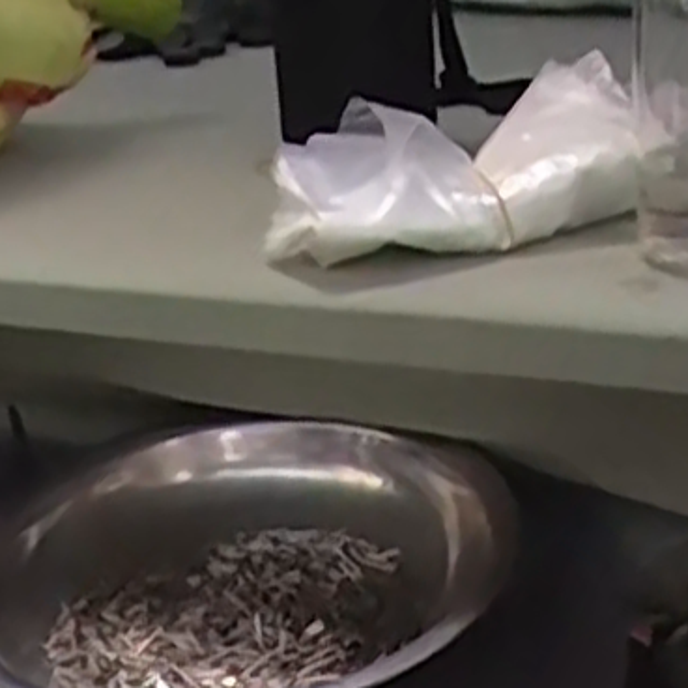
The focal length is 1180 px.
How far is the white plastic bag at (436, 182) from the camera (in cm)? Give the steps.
Edges: (271, 217), (635, 142)
Actual size: about 16.4 cm
Apparent size = sqrt((635 - 271)^2 + (217 - 142)^2) = 372 px
Distance from the camera = focal length * actual size / apparent size = 1180 * 16.4 / 372 = 52.0 cm
